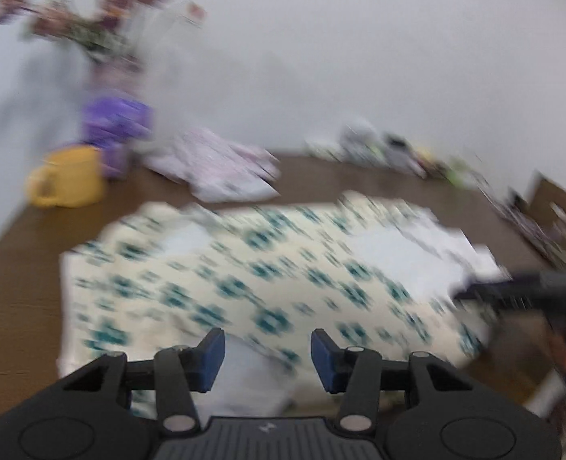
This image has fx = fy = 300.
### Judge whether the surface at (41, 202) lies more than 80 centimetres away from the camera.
No.

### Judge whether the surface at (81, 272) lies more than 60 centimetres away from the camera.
No.

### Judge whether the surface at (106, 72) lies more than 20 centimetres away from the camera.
Yes.

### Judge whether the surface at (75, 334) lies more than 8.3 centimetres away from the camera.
Yes.

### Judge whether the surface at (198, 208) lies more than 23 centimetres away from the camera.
Yes.

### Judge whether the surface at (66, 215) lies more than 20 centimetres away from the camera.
Yes.

